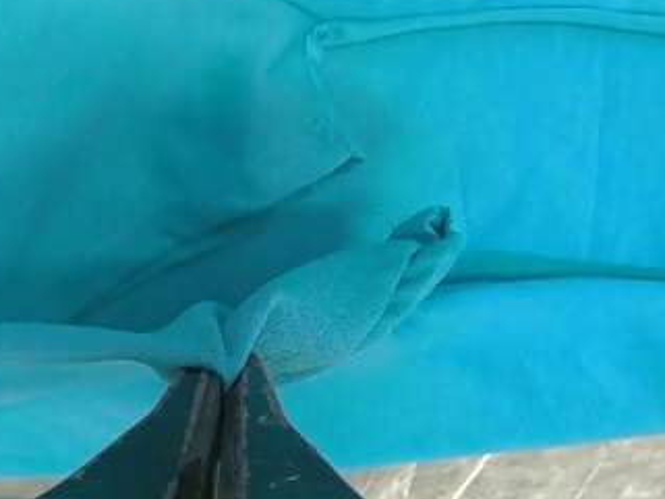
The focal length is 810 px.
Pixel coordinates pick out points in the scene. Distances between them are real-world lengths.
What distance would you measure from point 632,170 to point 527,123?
0.223 ft

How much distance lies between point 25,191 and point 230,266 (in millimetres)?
79

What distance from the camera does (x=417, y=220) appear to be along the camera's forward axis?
11.94 inches

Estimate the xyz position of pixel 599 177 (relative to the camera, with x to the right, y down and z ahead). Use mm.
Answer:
(117, -32, 367)

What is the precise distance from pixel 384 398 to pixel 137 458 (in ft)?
0.87

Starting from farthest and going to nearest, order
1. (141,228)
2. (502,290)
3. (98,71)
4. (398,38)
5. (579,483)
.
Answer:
1. (579,483)
2. (502,290)
3. (398,38)
4. (141,228)
5. (98,71)

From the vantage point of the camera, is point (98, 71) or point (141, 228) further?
point (141, 228)

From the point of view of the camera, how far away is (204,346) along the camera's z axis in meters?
0.15

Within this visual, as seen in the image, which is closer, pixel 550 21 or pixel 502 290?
pixel 550 21

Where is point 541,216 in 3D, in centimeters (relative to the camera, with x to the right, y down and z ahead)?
(9.0, -1.4, 35.9)

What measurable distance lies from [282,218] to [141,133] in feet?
0.21

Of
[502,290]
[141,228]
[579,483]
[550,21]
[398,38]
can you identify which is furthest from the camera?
[579,483]

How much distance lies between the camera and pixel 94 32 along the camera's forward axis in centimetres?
24.5

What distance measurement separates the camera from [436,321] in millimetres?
350

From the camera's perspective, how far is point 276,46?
0.27 meters

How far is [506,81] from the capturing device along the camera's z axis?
1.075 ft

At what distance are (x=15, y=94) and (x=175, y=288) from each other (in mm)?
87

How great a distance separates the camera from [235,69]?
0.878 ft

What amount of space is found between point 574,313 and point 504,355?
0.04 meters

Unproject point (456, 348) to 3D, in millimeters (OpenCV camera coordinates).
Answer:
(54, 44, 360)

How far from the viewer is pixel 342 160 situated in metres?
0.30

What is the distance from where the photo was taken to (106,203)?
0.867ft
